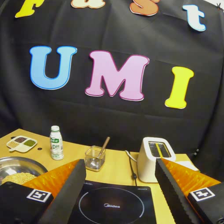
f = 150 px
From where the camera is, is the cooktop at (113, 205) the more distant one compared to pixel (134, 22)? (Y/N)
N
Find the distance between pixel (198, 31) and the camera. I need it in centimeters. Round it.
83
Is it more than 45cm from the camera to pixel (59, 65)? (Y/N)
Y
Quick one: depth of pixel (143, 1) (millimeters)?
784
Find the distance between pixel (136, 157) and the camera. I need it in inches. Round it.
31
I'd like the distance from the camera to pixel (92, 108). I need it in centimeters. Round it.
94
